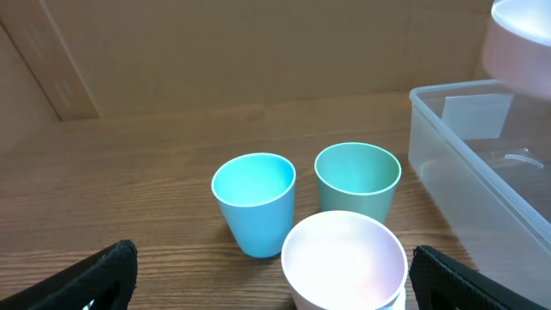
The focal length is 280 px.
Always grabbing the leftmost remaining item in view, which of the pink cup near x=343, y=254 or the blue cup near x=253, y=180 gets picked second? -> the pink cup
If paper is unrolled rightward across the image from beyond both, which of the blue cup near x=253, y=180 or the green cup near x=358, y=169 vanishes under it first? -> the blue cup
